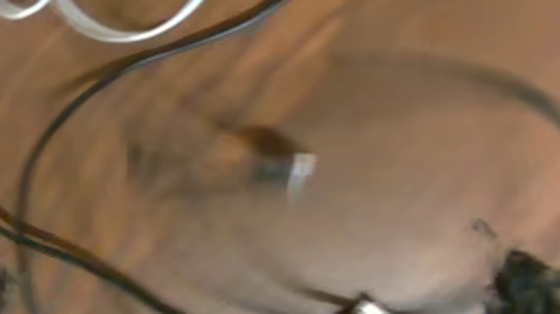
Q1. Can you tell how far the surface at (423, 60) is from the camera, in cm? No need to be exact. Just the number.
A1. 30

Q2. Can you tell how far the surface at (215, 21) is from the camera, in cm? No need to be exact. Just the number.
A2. 30

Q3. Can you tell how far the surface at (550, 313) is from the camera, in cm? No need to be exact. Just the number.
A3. 9

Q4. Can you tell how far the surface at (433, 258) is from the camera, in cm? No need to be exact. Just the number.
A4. 31

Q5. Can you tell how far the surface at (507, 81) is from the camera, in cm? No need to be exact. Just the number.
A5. 30

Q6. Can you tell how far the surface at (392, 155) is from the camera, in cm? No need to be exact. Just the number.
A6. 31

